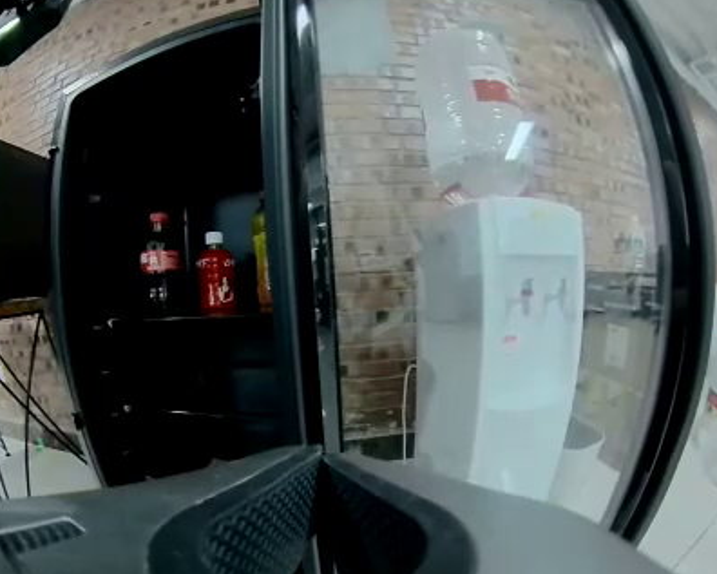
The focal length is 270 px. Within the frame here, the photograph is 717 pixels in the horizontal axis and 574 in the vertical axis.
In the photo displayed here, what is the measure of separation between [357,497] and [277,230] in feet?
0.66

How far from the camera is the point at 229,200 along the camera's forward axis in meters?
0.50

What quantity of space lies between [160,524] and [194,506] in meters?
0.01

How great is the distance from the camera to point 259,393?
546 mm

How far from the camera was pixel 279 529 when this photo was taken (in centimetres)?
6.8

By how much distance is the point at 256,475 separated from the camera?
0.07 meters

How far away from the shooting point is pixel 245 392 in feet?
1.79

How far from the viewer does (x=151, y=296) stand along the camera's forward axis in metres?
0.35

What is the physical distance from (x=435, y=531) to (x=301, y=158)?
254 millimetres

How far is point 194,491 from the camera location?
54mm

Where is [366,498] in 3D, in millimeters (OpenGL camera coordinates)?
(4, -63, -68)

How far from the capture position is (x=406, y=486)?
6.8 centimetres

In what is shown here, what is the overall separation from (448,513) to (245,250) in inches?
20.64

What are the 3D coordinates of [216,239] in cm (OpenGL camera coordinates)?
(-24.8, 8.7, -44.5)
